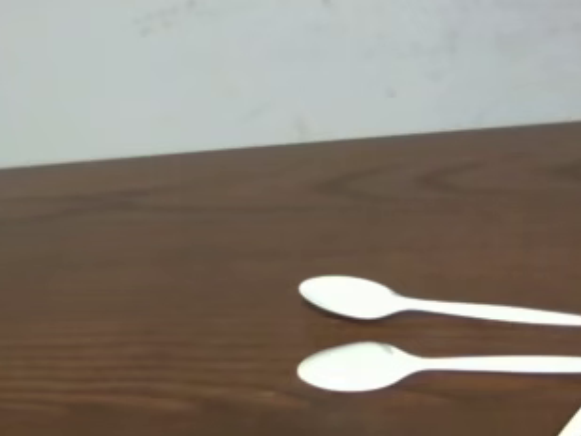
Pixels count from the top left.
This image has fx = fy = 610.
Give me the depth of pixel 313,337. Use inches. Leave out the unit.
14.4

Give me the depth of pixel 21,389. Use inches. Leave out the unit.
13.8

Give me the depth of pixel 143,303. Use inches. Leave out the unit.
16.3

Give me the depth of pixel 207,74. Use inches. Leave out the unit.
22.8

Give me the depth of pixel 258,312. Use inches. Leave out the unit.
15.4

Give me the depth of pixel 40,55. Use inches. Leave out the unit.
22.9

